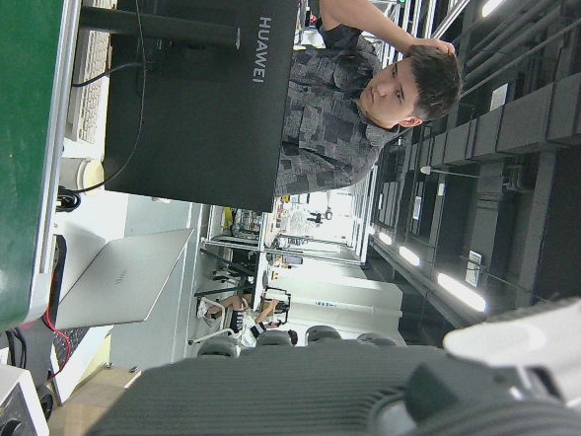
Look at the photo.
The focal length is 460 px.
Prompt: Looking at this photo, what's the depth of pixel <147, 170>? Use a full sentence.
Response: In camera coordinates, pixel <147, 170> has a depth of 803 mm.

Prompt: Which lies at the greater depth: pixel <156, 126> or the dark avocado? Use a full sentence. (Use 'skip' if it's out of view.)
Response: skip

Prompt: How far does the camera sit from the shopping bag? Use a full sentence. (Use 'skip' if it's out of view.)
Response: skip

